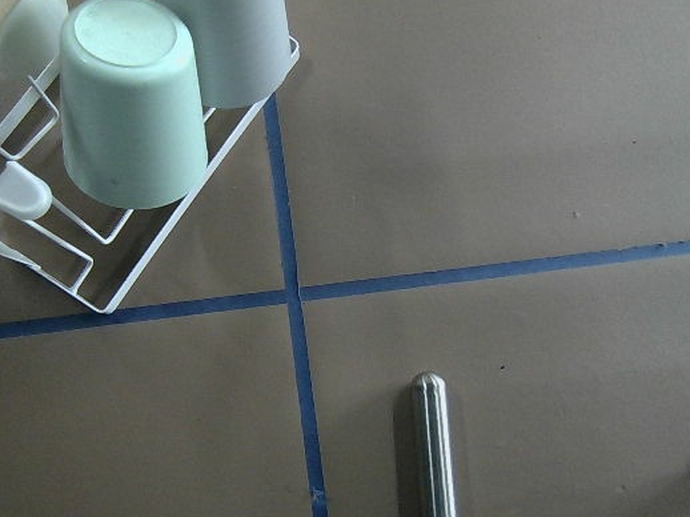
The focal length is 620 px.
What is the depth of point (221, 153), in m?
0.424
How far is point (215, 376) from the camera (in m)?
0.411
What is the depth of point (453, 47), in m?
0.447
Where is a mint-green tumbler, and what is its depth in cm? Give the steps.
Pixel: (135, 149)
Edges: (61, 109), (199, 94)
Size in pixels = sqrt((199 - 61)^2 + (109 - 94)^2) = 139 px
Actual size ≈ 6.4 cm
Depth = focal length * actual size / size in pixels = 620 * 6.4 / 139 = 28.5 cm
